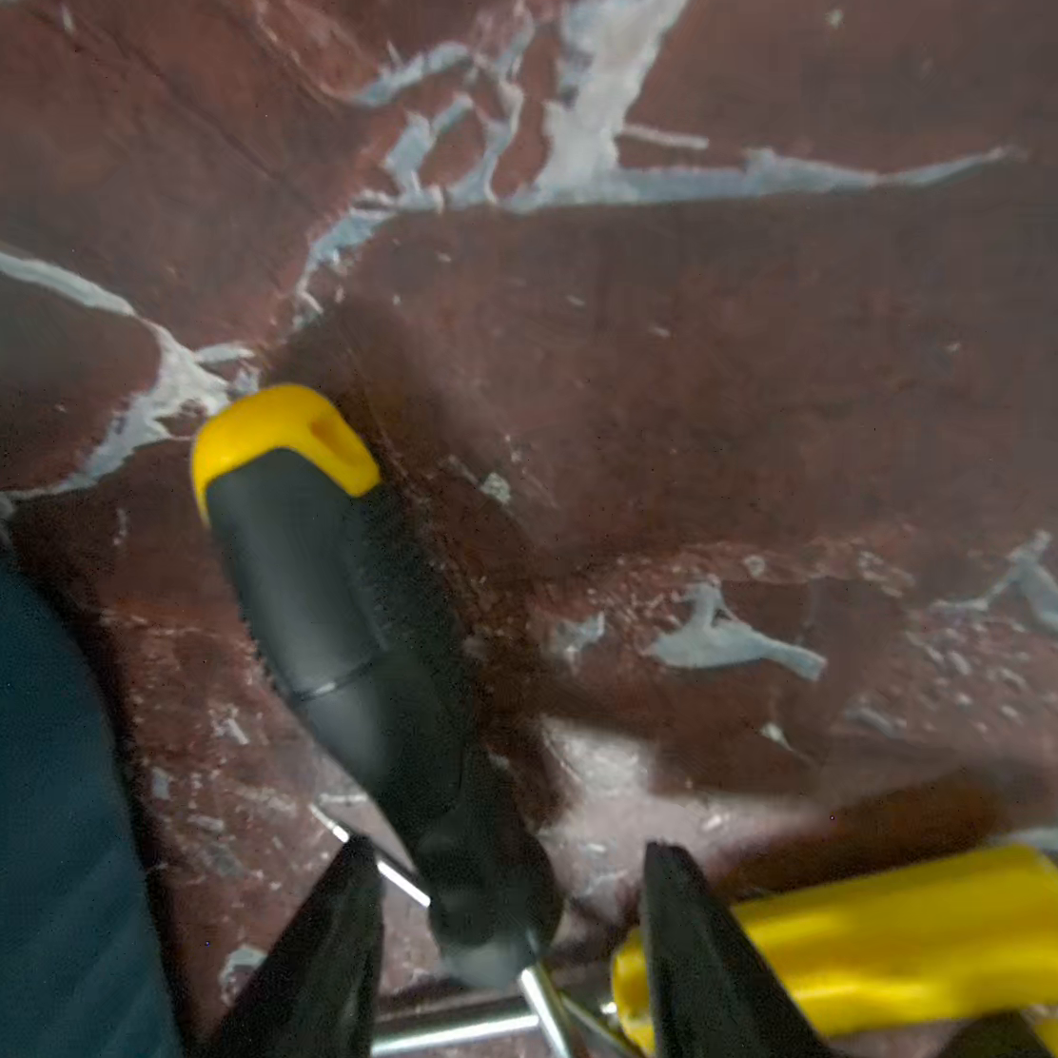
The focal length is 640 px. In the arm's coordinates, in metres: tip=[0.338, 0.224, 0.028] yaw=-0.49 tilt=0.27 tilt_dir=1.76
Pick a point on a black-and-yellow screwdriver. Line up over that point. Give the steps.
Black-and-yellow screwdriver: pixel (344, 624)
Going straight down, the gripper lands at: (513, 879)
Offset right in the image ≈ -0.022 m
Offset up in the image ≈ 0.038 m
Image right, in the arm's axes = (cos(yaw), sin(yaw)) = (cos(-0.49), sin(-0.49)) = (0.882, -0.471)
Image up, in the arm's axes = (-sin(yaw), cos(yaw)) = (0.471, 0.882)
Move = offset right * image right + offset up * image up = -0.022 * (0.882, -0.471) + 0.038 * (0.471, 0.882) = (-0.002, 0.044) m
New position = tip + move = (0.338, 0.224) + (-0.002, 0.044) = (0.336, 0.268) m
Length of the move = sqrt((-0.002)^2 + 0.044^2) = 0.044 m
Lined up before moving (within 0.02 m)? 0.044 >= 0.02, so no
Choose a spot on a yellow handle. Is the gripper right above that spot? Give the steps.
Yellow handle: pixel (869, 940)
Going straight down, the gripper lands at: (513, 879)
Offset right in the image ≈ 0.050 m
Offset up in the image ≈ -0.005 m
Image right, in the arm's axes = (cos(yaw), sin(yaw)) = (cos(-0.49), sin(-0.49)) = (0.882, -0.471)
Image up, in the arm's axes = (-sin(yaw), cos(yaw)) = (0.471, 0.882)
Move = offset right * image right + offset up * image up = 0.050 * (0.882, -0.471) + (-0.005) * (0.471, 0.882) = (0.042, -0.028) m
New position = tip + move = (0.338, 0.224) + (0.042, -0.028) = (0.380, 0.196) m
Length of the move = sqrt(0.042^2 + (-0.028)^2) = 0.050 m
Lined up (within 0.02 m)? 0.050 >= 0.02, so no
